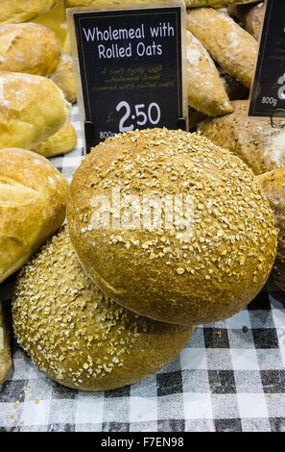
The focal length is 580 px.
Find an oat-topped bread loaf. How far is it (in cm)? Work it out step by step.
Position in the image: (178, 231)
Endpoints: (79, 167), (261, 285)
Span in pixels = √((261 - 79)² + (285 - 167)²) = 217 px
True span ≈ 23.0 cm
Distance = focal length × true span / span in pixels = 580 × 23.0 / 217 = 61.5 cm
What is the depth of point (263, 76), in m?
0.802
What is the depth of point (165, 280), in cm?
59.5
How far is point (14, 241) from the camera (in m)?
0.701
